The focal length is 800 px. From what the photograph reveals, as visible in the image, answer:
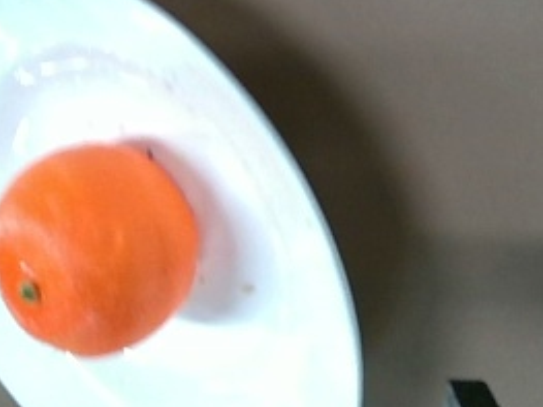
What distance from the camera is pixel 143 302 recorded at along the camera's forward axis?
260 mm

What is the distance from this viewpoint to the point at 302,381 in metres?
0.27

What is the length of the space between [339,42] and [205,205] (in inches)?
3.24

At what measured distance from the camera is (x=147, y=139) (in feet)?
0.92

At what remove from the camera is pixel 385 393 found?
0.28m

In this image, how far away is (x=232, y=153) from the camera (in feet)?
0.83

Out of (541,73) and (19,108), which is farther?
(19,108)

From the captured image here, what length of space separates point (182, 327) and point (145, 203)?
7.2cm

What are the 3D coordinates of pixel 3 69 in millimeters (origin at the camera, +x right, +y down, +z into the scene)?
(-99, -50, 291)

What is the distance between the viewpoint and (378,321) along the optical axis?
0.867 feet

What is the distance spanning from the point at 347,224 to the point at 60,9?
0.12 m

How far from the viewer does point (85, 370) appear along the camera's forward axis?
1.140 feet

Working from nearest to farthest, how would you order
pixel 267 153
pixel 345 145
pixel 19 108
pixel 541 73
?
1. pixel 541 73
2. pixel 267 153
3. pixel 345 145
4. pixel 19 108

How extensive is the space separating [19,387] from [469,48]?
0.833 ft

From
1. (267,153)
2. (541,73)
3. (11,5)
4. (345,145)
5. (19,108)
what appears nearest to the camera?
(541,73)

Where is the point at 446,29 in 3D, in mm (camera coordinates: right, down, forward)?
(46, -45, 206)

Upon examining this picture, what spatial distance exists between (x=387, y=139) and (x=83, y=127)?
0.402 ft

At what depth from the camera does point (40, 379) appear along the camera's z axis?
0.35m

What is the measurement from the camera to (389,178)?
23.7 centimetres

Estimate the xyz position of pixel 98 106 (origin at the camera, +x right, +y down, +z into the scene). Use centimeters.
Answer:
(-6.3, -3.5, 28.6)

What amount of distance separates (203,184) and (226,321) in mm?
54

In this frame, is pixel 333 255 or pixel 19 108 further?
pixel 19 108
